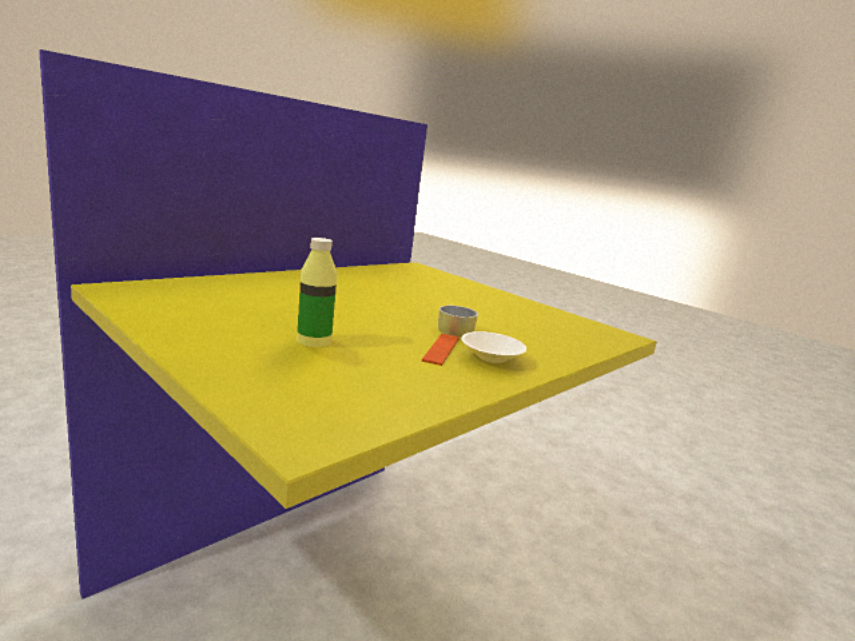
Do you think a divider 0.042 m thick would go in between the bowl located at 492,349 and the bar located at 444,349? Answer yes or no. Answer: No.
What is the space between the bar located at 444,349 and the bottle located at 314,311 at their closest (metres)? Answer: Approx. 0.144 m.
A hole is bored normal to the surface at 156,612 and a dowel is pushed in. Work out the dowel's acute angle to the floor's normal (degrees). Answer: Approx. 0 degrees.
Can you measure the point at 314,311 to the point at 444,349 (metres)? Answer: Approx. 0.214 m.
